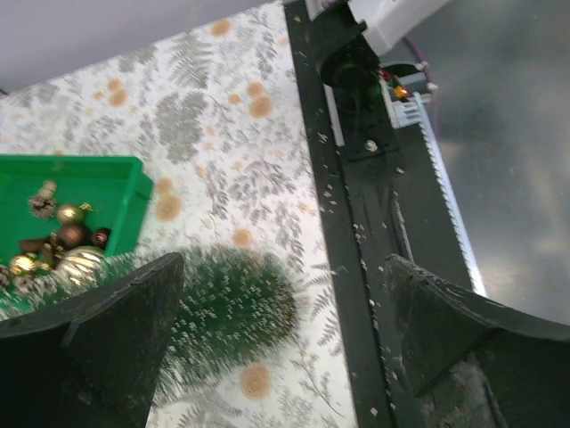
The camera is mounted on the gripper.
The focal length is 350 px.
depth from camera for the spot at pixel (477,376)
Close to 0.077 m.
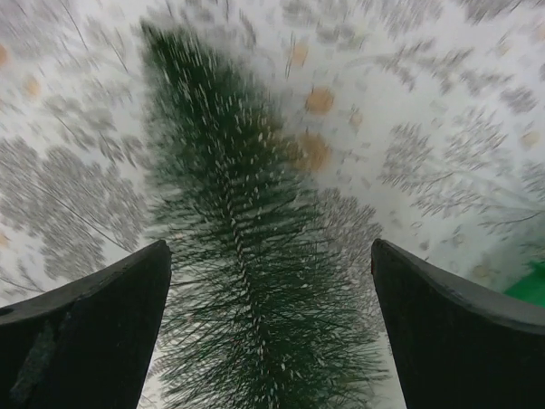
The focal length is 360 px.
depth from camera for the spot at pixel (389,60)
Close to 0.250 m.
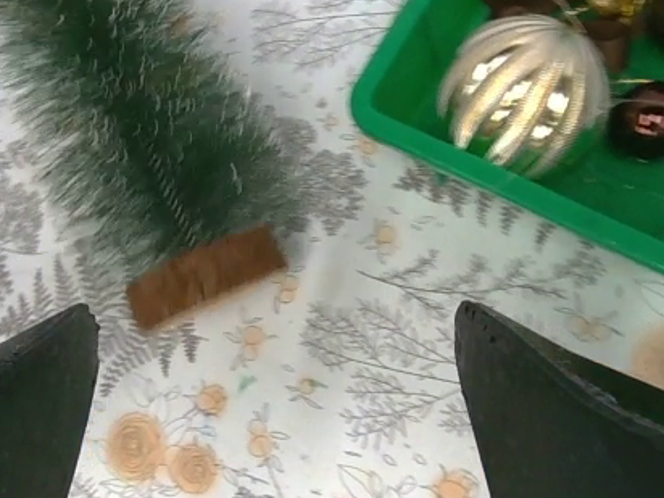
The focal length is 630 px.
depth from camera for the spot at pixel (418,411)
Close to 0.327 m.
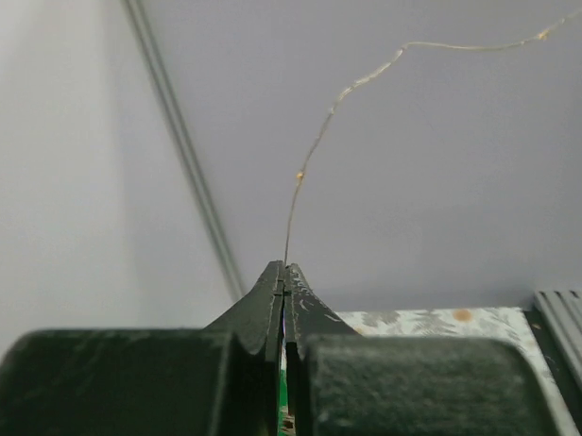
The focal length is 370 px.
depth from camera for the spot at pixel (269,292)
Close to 0.107 m.
